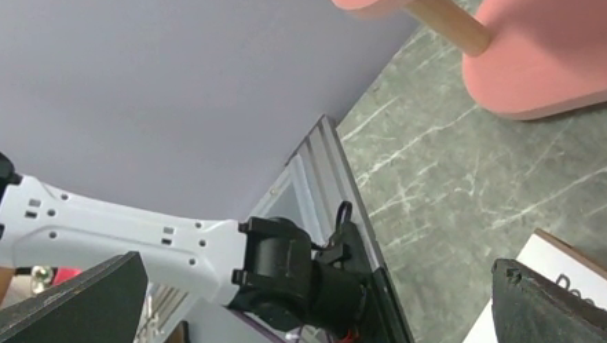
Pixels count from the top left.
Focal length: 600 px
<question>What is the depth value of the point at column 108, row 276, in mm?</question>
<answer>130</answer>
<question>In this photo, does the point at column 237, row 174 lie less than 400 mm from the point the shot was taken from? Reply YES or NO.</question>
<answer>NO.</answer>
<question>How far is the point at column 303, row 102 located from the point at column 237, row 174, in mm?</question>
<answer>148</answer>
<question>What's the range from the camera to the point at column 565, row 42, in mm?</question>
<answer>473</answer>
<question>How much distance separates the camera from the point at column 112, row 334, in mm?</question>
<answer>131</answer>
